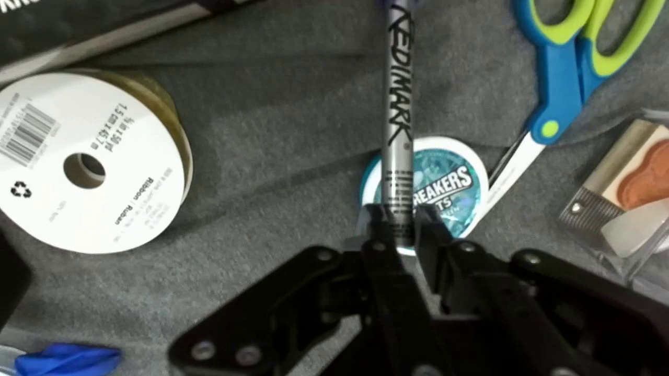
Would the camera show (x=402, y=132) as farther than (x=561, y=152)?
No

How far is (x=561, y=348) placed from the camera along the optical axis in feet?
0.25

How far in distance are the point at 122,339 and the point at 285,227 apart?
14.2 cm

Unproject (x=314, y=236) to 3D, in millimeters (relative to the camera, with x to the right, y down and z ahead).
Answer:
(-14, 31, 253)

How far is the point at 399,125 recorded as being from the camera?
172 millimetres

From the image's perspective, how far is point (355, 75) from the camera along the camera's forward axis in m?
0.22

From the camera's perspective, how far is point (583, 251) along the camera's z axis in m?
0.28

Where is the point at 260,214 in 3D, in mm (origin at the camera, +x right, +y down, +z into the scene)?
(-47, 16, 243)

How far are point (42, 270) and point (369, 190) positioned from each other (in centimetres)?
21.0

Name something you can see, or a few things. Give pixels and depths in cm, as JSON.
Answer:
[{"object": "blue marker", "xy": [399, 105], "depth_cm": 17.3}]

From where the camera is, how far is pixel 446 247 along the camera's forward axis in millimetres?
129

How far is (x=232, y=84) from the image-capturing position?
0.21 meters

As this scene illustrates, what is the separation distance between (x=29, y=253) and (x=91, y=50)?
0.14 meters

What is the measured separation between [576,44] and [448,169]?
0.10 meters

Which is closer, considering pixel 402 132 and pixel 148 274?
pixel 402 132

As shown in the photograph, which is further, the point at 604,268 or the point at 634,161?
the point at 604,268

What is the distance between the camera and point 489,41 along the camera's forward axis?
8.64 inches

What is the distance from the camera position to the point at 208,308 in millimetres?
266
